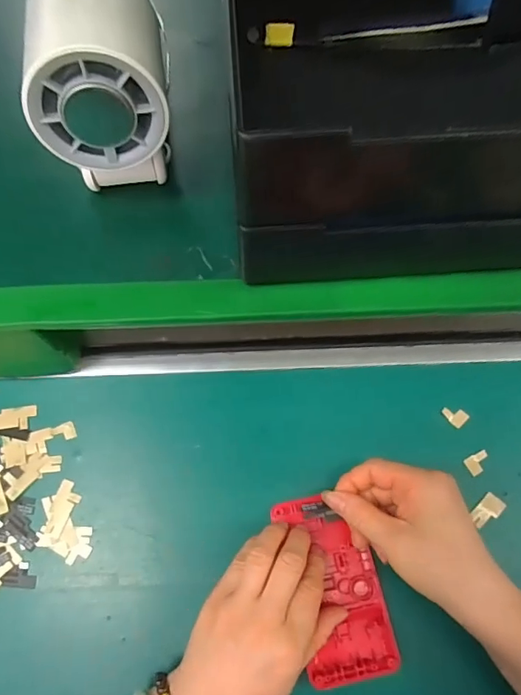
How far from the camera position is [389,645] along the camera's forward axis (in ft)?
1.00

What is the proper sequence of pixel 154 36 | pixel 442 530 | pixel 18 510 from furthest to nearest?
pixel 18 510 > pixel 442 530 > pixel 154 36

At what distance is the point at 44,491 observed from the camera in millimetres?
336

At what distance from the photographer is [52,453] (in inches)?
13.61

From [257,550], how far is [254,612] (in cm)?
3.6

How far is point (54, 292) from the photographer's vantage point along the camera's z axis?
0.890 feet

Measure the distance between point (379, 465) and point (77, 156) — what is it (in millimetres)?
245

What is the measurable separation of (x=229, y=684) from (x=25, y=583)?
164 mm

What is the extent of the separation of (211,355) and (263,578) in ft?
0.58

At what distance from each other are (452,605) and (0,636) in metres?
0.30

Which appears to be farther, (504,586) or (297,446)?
(297,446)

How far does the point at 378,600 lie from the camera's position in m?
0.31

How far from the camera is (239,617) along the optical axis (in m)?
0.27

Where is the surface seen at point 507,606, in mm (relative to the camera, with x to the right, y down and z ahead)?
(139, 147, 260)

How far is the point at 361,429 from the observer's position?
0.61 metres

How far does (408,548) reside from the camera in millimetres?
279

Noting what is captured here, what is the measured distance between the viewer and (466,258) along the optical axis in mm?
326

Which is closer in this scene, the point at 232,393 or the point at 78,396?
the point at 78,396

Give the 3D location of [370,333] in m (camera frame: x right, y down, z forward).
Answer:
(0.086, -0.008, 0.391)

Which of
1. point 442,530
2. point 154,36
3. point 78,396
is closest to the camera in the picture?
point 154,36

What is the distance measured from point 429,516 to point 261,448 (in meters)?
0.35

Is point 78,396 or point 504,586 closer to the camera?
point 504,586

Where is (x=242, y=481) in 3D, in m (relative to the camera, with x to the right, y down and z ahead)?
(-0.024, 0.177, 0.607)
